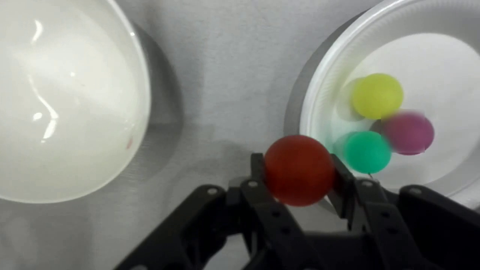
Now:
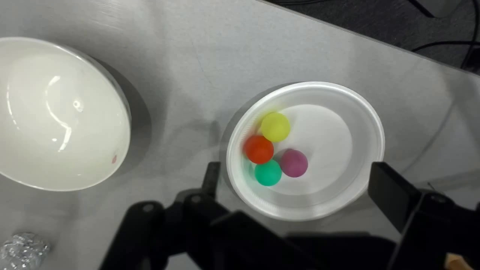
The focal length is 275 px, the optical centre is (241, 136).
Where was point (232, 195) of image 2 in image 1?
hidden
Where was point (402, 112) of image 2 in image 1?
out of view
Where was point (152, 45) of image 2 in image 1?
out of view
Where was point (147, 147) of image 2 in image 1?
[178, 135]
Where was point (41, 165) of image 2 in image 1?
[23, 166]
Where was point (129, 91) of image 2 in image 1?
[147, 48]
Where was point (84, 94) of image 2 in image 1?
[82, 55]
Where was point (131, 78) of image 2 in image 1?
[148, 26]
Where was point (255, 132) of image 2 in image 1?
[339, 90]
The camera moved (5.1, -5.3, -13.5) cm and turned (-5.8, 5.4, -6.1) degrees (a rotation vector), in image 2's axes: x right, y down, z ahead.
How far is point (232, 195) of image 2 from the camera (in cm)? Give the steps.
Match in image 1: hidden, so can't triangulate
Depth by eye ≈ 44.8 cm
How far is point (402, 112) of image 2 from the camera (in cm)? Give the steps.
Match in image 1: out of view, so can't triangulate
Depth by eye ≈ 40.1 cm
